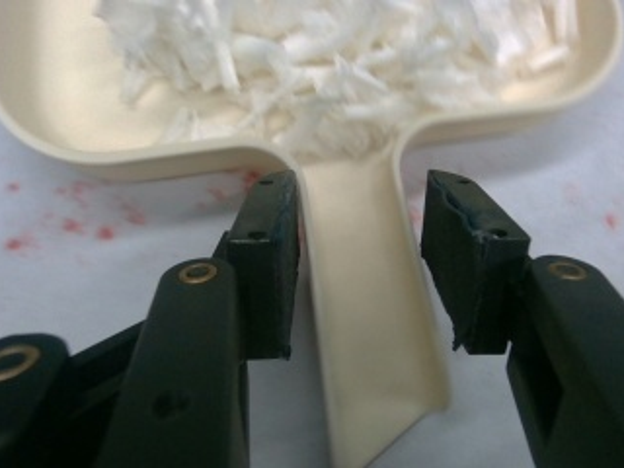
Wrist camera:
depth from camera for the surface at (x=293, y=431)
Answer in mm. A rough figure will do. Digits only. 108
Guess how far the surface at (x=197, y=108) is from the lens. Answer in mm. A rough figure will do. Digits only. 110
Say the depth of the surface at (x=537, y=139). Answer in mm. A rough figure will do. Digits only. 127
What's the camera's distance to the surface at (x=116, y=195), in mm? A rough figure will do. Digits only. 124
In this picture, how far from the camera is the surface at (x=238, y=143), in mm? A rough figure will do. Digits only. 98
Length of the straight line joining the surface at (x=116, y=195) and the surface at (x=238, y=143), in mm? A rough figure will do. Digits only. 48
